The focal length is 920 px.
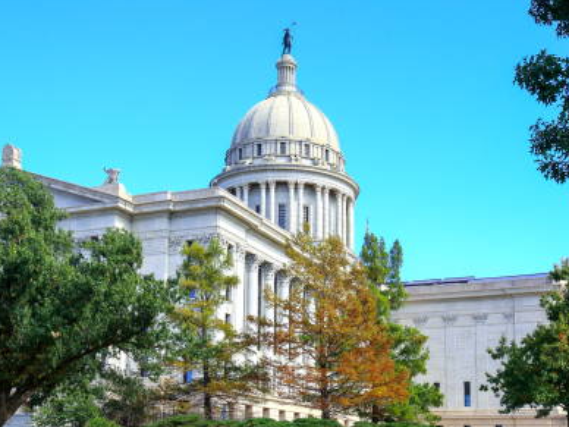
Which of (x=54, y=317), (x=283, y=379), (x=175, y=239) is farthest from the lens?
(x=175, y=239)

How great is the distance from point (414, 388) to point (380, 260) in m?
9.39

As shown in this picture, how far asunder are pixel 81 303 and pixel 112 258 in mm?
2115

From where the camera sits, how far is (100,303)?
35767 mm

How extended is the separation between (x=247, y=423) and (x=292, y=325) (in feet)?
26.3

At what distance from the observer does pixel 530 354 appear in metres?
47.1

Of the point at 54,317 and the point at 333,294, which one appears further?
the point at 333,294

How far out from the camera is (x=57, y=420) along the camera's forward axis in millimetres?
52095

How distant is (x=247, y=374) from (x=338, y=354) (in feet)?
17.9

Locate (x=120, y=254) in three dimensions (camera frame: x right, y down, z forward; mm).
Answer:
(-6550, 1647, 36839)

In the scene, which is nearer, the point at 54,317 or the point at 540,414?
the point at 54,317

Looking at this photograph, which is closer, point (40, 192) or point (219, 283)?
point (40, 192)

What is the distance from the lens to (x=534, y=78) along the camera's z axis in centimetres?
1448

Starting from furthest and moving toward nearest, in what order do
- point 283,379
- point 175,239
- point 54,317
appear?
point 175,239 → point 283,379 → point 54,317

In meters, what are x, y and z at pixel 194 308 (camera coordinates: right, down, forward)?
(-5.31, 5.62, 54.08)

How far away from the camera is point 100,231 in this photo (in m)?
72.1

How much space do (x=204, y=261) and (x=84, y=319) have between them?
18.9 metres

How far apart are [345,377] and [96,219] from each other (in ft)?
99.6

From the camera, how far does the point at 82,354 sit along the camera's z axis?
121 ft

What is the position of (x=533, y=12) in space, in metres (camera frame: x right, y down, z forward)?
(4.42, -3.57, 16.56)

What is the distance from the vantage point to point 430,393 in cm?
6605

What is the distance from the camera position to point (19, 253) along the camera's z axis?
3451 centimetres

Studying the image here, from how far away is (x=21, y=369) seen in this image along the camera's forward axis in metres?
36.5
